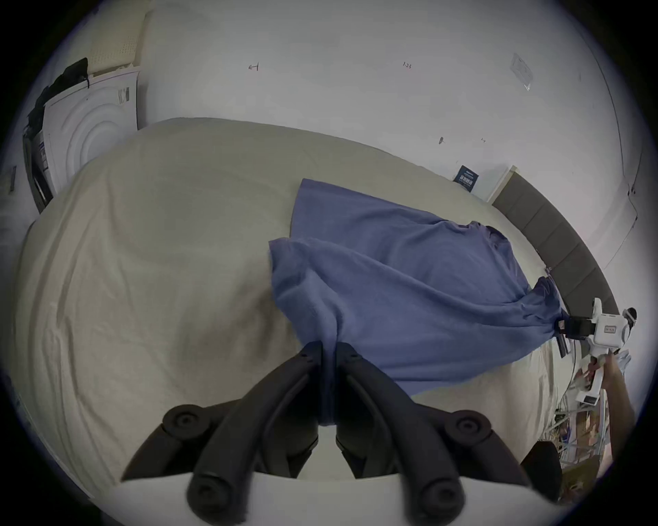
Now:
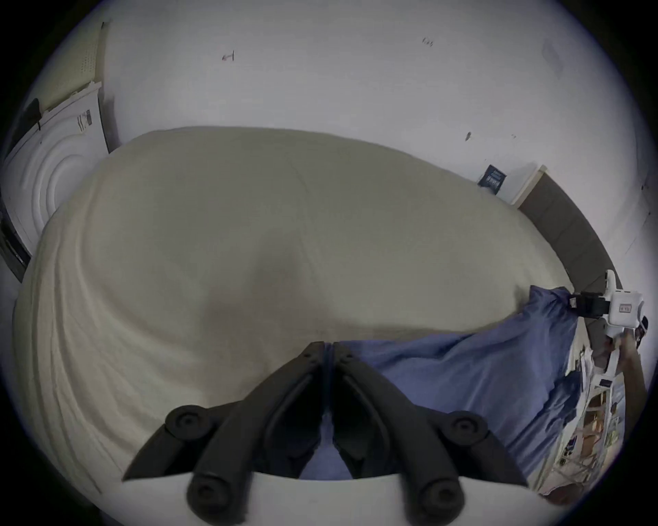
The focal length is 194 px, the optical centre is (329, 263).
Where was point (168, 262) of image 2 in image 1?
[224, 173]
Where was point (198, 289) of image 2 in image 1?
[247, 184]
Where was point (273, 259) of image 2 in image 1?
[293, 179]
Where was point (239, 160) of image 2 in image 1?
[262, 139]
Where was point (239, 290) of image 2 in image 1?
[273, 187]
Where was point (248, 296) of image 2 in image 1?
[279, 189]
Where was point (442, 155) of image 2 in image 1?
[417, 155]
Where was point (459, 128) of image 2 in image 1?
[432, 133]
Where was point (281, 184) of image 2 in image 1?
[294, 153]
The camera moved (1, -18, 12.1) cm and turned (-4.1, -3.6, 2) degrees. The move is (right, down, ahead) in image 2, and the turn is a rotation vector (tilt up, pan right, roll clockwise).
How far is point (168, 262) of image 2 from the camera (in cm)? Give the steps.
Match in image 1: (224, 173)
Lens distortion: too large to triangulate
Depth by eye ≈ 18.1 cm
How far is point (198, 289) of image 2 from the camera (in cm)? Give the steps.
Match in image 1: (247, 184)
Lens distortion: too large to triangulate
Depth by eye ≈ 17.4 cm
